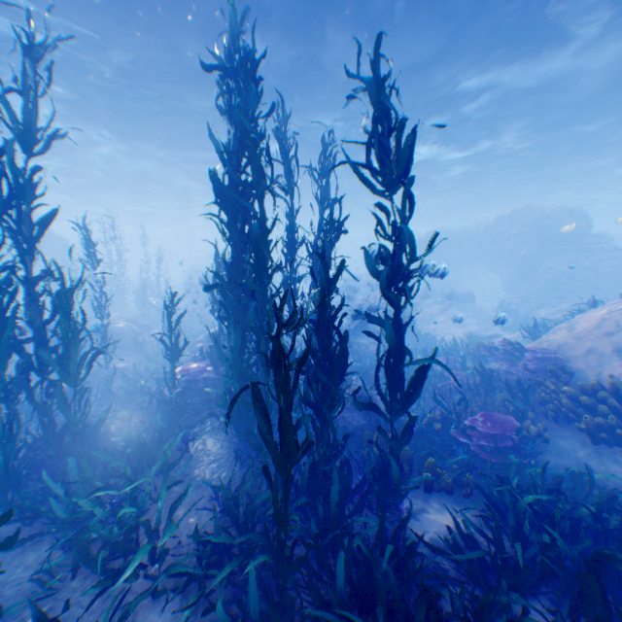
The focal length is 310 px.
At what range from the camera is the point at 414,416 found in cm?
461

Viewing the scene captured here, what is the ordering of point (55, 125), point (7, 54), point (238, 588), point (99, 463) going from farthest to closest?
point (55, 125) > point (7, 54) > point (99, 463) > point (238, 588)

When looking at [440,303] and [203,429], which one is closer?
[203,429]

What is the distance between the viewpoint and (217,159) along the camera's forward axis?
23.2 meters

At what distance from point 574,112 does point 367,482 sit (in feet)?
71.4

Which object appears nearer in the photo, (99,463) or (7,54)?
(99,463)

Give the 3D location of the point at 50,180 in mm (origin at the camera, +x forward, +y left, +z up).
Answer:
(28094, 23572, 11808)

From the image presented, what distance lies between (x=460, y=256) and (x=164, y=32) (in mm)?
28145

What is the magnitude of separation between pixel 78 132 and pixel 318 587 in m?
24.8

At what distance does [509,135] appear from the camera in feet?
62.9

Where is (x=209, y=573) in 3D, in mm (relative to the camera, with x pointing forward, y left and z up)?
(4023, 1314, -3401)

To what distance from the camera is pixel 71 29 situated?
10.8 metres

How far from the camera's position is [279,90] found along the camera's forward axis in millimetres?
14445

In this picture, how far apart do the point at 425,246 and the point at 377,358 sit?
1140 inches

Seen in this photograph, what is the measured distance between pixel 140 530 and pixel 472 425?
6.78 meters

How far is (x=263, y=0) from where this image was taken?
380 inches

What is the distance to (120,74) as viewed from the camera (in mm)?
13227

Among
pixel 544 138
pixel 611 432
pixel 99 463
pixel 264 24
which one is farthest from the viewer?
pixel 544 138

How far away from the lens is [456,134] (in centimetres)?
1902

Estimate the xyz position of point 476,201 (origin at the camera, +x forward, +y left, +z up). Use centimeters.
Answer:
(3678, -1960, 1293)

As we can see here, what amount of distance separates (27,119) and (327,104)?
13.7 metres

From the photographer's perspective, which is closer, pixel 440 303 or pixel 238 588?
pixel 238 588

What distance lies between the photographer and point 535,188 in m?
31.0
